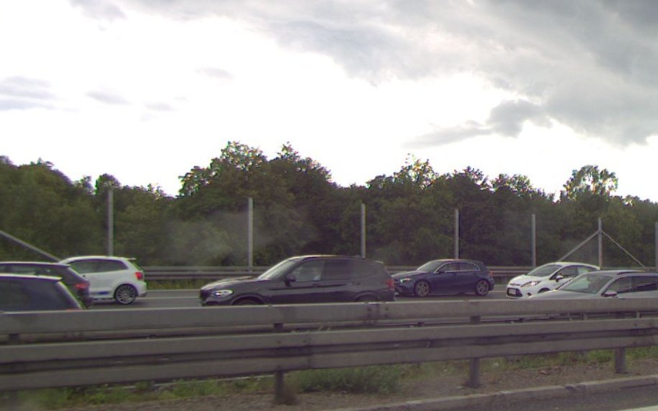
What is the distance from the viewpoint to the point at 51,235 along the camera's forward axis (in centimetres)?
4453

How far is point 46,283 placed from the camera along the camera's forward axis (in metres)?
11.3

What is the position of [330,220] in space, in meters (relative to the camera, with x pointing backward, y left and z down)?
(-76.26, -0.36, 1.59)

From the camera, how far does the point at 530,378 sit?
23.7ft

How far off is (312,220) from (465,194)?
16.9 m

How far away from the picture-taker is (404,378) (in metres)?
7.53

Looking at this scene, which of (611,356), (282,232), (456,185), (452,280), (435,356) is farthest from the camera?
(456,185)

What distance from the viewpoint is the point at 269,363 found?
606 centimetres

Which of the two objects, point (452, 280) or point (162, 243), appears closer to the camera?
point (452, 280)

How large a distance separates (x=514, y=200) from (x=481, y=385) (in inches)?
2873

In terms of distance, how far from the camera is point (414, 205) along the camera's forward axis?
68.2 m

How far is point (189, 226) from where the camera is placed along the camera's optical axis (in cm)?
6500

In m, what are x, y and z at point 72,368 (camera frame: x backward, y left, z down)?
(-5.62, 1.85, 1.16)

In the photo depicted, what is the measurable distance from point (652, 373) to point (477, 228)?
68.4 metres

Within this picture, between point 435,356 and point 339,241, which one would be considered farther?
point 339,241

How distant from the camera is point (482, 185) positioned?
7652 cm

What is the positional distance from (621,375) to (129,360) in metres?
4.81

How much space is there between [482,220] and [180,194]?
3030cm

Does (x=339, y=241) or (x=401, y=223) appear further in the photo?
(x=339, y=241)

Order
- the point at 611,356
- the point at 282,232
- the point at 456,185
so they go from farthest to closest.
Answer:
the point at 456,185 → the point at 282,232 → the point at 611,356

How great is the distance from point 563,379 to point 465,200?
6998 centimetres

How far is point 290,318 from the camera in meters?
6.35

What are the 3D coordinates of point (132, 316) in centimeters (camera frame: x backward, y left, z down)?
(-596, 152, 86)
